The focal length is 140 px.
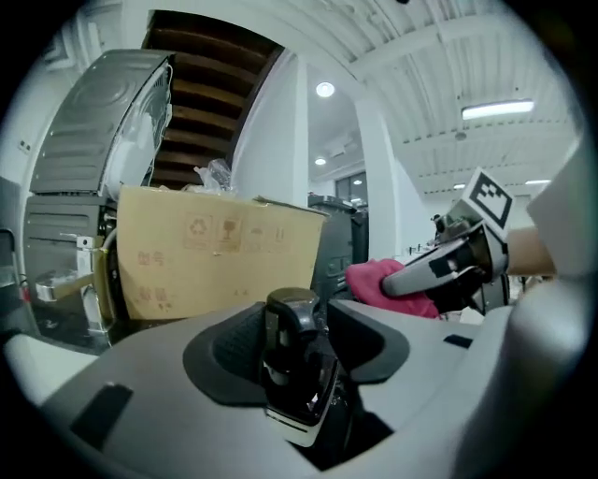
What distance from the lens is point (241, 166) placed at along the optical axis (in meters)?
1.566

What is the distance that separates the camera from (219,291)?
276 millimetres

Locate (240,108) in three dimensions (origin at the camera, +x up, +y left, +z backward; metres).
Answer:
(1.350, 0.602, -1.152)

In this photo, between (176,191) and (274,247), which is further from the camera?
(274,247)

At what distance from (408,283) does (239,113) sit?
1930 millimetres

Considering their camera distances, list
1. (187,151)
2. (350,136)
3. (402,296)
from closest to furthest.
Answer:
1. (402,296)
2. (187,151)
3. (350,136)

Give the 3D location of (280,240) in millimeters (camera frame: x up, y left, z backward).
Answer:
(-15, 40, -351)

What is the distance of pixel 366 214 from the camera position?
139.4cm

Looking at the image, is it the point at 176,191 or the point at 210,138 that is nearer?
the point at 176,191

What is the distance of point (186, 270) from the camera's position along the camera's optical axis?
234 mm

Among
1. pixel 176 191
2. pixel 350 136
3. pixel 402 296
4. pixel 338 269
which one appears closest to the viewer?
pixel 402 296

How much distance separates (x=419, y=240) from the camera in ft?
11.670

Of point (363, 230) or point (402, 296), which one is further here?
point (363, 230)

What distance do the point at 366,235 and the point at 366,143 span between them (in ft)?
3.086

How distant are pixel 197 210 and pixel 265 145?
1.001m

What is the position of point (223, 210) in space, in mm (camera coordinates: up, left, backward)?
(50, 147, -263)

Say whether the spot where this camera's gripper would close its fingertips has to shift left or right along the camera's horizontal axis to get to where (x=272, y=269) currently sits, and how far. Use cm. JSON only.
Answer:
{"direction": "left", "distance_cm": 7.0}

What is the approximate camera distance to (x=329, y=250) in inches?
37.60

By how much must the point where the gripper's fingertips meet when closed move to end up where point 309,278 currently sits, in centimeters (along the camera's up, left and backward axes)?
(-8.7, -3.4, -33.4)

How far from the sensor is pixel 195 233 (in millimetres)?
239

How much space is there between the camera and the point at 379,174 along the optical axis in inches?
43.71

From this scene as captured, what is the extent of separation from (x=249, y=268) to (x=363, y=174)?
441.9cm

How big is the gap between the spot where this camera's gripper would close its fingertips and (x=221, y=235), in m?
0.231

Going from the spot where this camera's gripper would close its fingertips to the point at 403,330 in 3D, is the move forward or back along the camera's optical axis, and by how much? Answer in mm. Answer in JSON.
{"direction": "back", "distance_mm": 65}

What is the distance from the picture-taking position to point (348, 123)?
2265 mm

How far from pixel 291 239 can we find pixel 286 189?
431 mm

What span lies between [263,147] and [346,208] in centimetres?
84.0
